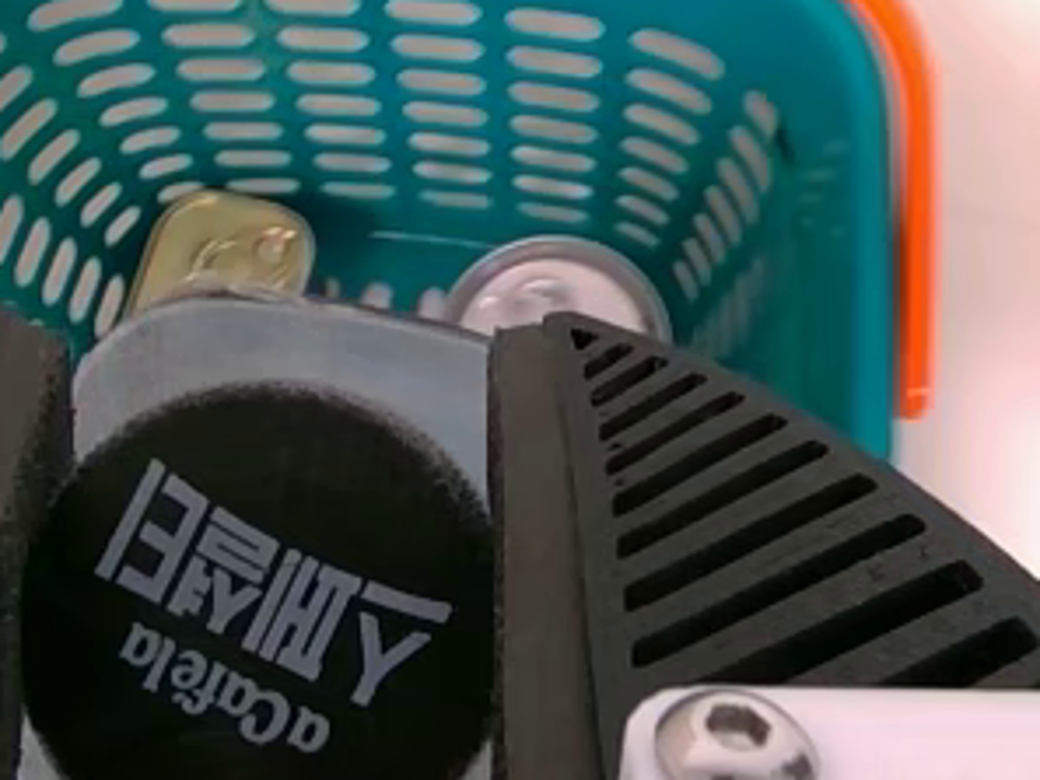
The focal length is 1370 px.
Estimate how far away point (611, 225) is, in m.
0.465
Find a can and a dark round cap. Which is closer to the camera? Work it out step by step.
Can: pixel (534, 278), depth ≈ 33.4 cm
Dark round cap: pixel (260, 571), depth ≈ 10.6 cm
Compare the depths: 10.6 < 33.4
Closer to the camera: dark round cap
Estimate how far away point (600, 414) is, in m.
0.105
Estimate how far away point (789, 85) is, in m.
0.329
